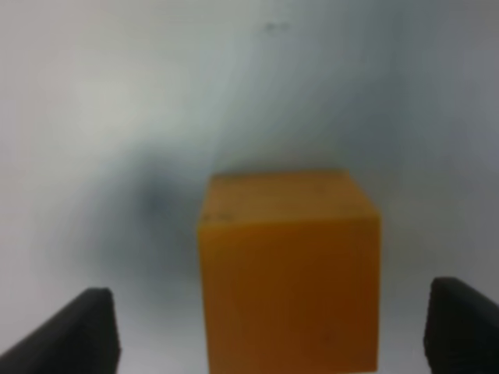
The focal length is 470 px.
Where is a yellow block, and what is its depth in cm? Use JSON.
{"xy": [290, 241], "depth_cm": 10.1}
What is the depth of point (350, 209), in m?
0.105
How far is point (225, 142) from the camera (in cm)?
14.0
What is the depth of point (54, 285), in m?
0.150
